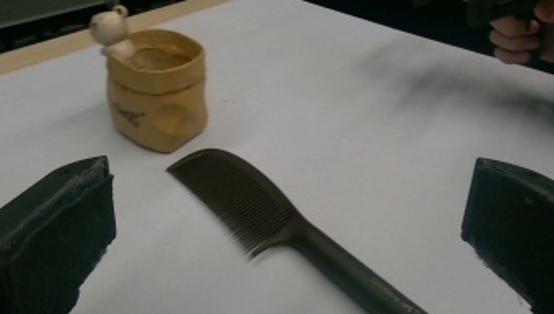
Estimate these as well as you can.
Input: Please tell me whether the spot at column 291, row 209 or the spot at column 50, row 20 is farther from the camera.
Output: spot at column 50, row 20
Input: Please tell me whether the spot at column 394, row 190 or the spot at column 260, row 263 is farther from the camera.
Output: spot at column 394, row 190
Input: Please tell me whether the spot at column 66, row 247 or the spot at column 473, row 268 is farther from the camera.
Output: spot at column 473, row 268
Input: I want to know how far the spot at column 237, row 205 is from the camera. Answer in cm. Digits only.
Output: 25.4
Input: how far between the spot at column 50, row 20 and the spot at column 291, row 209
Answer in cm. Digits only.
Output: 184.2
